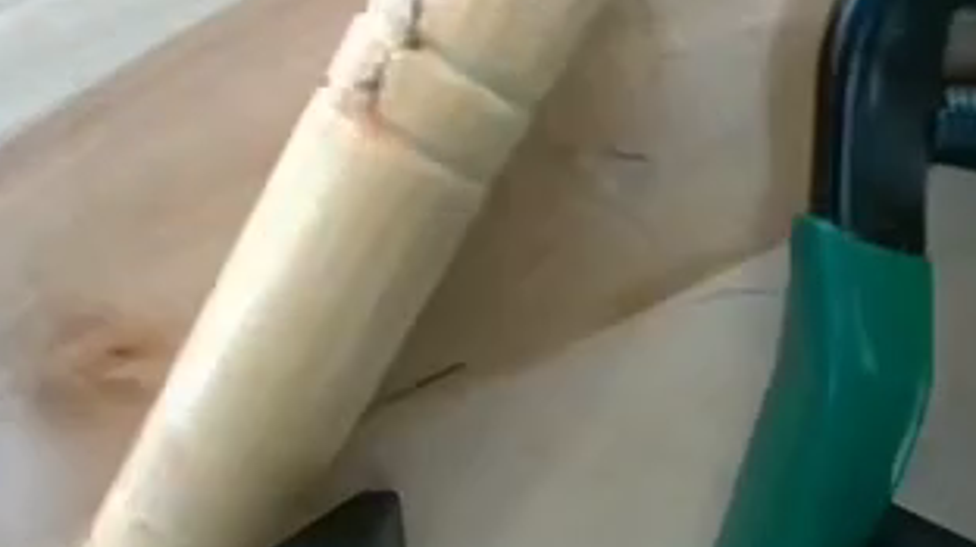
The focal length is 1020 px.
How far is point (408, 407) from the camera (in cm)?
10.0
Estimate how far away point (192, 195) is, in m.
0.09
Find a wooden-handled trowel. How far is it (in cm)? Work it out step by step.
Pixel: (336, 257)
Edges: (248, 218), (420, 315)
Size in the image = sqrt((420 - 248)^2 + (315 - 218)^2) = 197 px
Real size ≈ 1.7 cm
Distance = focal length * real size / size in the image = 1020 * 1.7 / 197 = 8.8 cm
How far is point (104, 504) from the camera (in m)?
0.10
